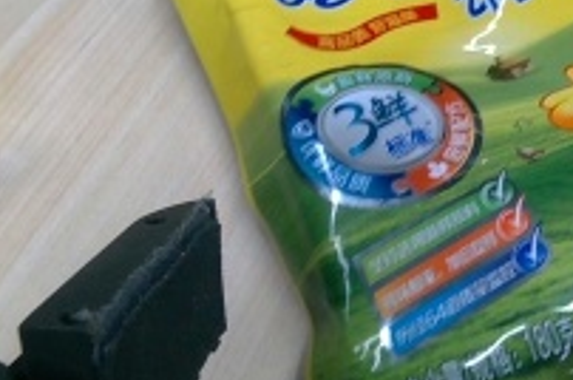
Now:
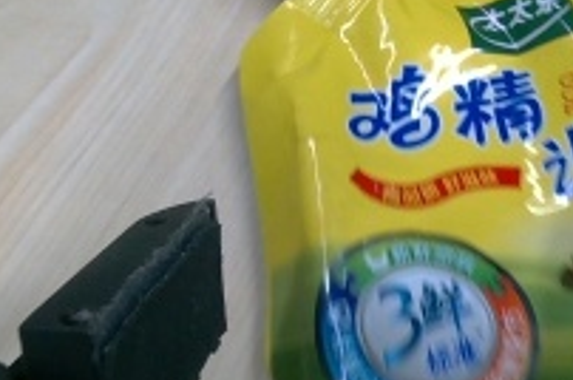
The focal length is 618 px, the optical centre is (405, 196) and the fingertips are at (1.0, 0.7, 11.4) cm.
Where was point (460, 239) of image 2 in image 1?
[396, 63]
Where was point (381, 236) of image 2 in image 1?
[326, 72]
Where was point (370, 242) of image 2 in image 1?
[316, 77]
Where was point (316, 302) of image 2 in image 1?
[279, 125]
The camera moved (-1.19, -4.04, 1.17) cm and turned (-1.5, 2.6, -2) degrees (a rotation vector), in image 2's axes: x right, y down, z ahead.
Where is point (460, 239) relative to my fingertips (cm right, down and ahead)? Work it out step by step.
Same point in image 1: (396, 63)
Lens distortion: small
With the camera's turn undone = (396, 63) rotated by (1.5, -2.6, 2) degrees = (373, 45)
Parallax in y = 45 − 239 = -194 px
Pixels from centre = 45 − 196 = -151 px
Depth = (focal length × move down − pixels from centre × move ahead) ÷ parallax = (618 × (-4.04) − (-151) × 1.17) ÷ (-194) = (-2496.72 − (-176.67)) ÷ (-194) = -2320.05 ÷ (-194) = 12.0 cm
Right of the camera = (x − centre x) × depth ÷ focal length = (460 − 405) × 12.0 ÷ 618 = 1.1 cm
Down from the camera = (y − centre y) × depth ÷ focal length = (239 − 196) × 12.0 ÷ 618 = 0.8 cm
Offset = (right, down, depth) − fingertips = (1.1, 0.8, 12.0) − (1.0, 0.7, 11.4) = (0.1, 0.1, 0.6) cm
Is that point where the fingertips would close? maybe
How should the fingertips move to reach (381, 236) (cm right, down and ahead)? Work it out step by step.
Same point in image 1: (326, 72)
Lens distortion: small
With the camera's turn undone = (326, 72) rotated by (1.5, -2.6, 2) degrees = (302, 51)
Parallax in y = 51 − 236 = -185 px
Pixels from centre = 51 − 196 = -145 px
Depth = (focal length × move down − pixels from centre × move ahead) ÷ parallax = (618 × (-4.04) − (-145) × 1.17) ÷ (-185) = (-2496.72 − (-169.65)) ÷ (-185) = -2327.07 ÷ (-185) = 12.6 cm
Right of the camera = (x − centre x) × depth ÷ focal length = (381 − 405) × 12.6 ÷ 618 = -0.5 cm
Down from the camera = (y − centre y) × depth ÷ focal length = (236 − 196) × 12.6 ÷ 618 = 0.8 cm
Offset = (right, down, depth) − fingertips = (-0.5, 0.8, 12.6) − (1.0, 0.7, 11.4) = (-1.5, 0.1, 1.2) cm
Is that point where the fingertips would close? maybe
